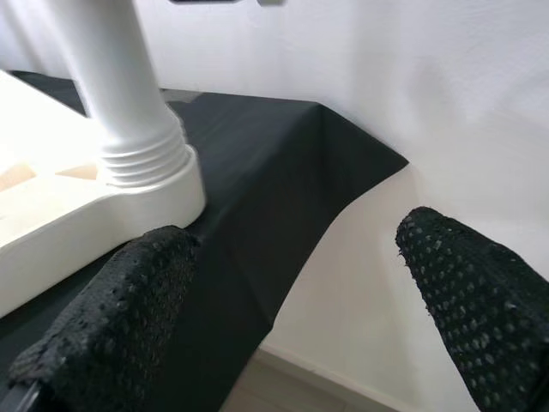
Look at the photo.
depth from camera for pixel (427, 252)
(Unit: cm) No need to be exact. Roughly 9 cm.
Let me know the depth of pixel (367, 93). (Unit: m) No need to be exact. Estimated at 0.31 m.
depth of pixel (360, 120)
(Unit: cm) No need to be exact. About 33 cm from the camera.
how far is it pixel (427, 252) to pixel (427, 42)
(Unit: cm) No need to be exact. I get 24 cm.
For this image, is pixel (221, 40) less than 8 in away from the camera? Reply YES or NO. NO.
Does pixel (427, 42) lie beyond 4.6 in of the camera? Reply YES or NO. YES.
